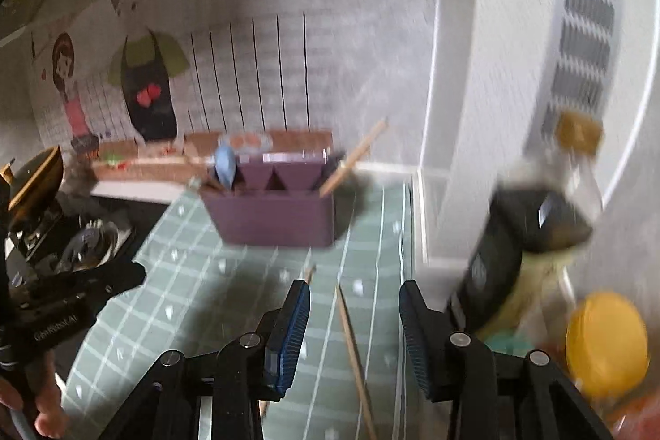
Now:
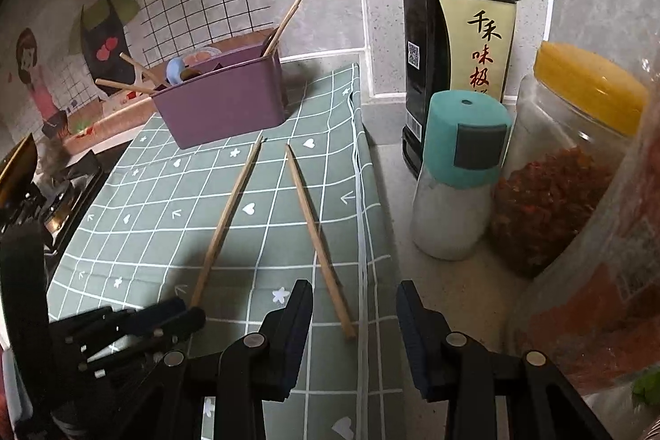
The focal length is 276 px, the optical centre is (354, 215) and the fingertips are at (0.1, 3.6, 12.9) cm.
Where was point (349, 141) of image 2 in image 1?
[396, 298]
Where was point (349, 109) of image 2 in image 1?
[400, 257]
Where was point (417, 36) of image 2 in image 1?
[490, 264]
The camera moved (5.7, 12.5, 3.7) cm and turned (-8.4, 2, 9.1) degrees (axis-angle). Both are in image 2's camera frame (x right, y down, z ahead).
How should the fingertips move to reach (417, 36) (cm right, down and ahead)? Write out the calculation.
In image 1: (490, 264)
Lens distortion: too large to triangulate
Estimated depth ≈ 16.5 cm
Right of the camera ≈ 4.5 cm
Down from the camera ≈ -12.9 cm
Offset = (right, down, depth) - fingertips = (4.5, -12.9, 16.5) - (0.1, 3.6, 12.9) = (4.4, -16.5, 3.6) cm
Is that point where the fingertips would close? no
